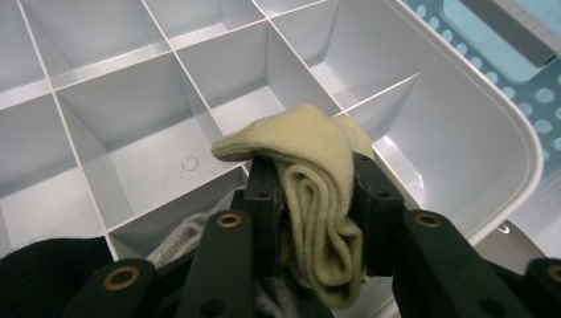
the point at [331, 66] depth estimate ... 235 mm
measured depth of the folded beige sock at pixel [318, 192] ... 79 mm
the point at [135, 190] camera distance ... 177 mm
